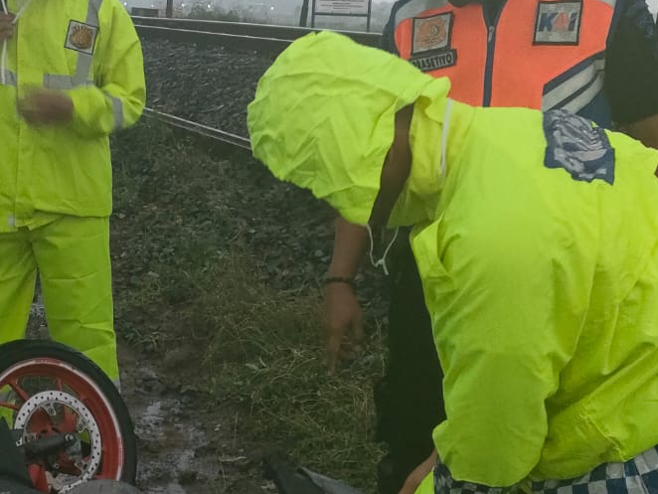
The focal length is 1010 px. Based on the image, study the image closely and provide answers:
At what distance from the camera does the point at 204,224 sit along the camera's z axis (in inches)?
288

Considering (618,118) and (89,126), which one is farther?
(89,126)

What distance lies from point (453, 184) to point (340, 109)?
0.79 ft

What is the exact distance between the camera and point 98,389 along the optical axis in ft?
11.9

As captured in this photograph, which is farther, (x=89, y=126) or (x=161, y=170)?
(x=161, y=170)

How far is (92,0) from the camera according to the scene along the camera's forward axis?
3.94 metres

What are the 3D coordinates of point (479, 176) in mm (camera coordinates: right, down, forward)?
(249, -117, 1739)

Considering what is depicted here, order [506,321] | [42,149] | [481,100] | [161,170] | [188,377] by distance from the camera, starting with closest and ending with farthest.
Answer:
[506,321]
[481,100]
[42,149]
[188,377]
[161,170]

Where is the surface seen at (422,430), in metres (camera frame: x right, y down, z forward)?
(0.27, 0.54, 3.01)

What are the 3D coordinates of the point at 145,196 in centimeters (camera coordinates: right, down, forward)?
(-153, -42, 836)

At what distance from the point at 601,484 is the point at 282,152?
829mm

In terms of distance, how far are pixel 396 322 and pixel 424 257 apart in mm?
1261

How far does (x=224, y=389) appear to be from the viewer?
504cm

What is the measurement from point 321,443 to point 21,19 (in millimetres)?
2164

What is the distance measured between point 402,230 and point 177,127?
24.2 feet

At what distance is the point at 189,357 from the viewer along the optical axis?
5.51 m

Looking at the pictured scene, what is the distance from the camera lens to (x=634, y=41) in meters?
2.80

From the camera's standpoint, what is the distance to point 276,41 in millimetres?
14857

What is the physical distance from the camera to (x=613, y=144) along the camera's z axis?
196 centimetres

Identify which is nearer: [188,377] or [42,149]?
[42,149]

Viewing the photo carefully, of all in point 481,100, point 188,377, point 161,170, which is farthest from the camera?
point 161,170

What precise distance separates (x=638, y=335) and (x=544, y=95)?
112 cm

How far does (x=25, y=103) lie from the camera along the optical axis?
12.2 ft
